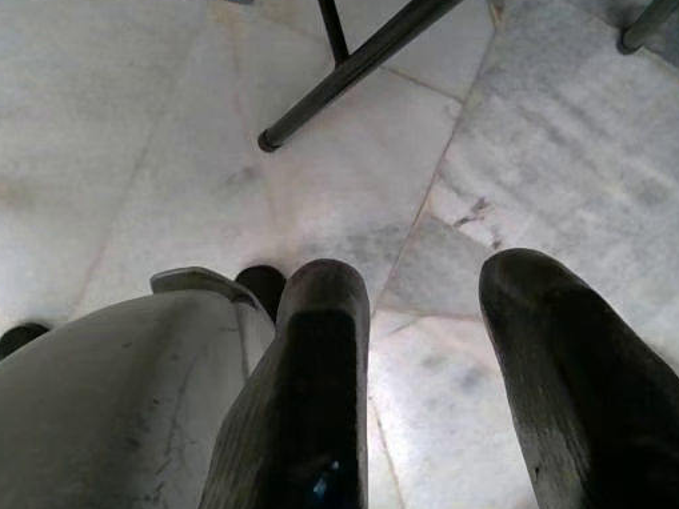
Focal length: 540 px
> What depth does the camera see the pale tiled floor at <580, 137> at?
62.0 cm.
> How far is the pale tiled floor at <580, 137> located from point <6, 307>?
69.5 cm.
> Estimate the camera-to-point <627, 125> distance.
61.9 cm.
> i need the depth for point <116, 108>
62.4 cm.
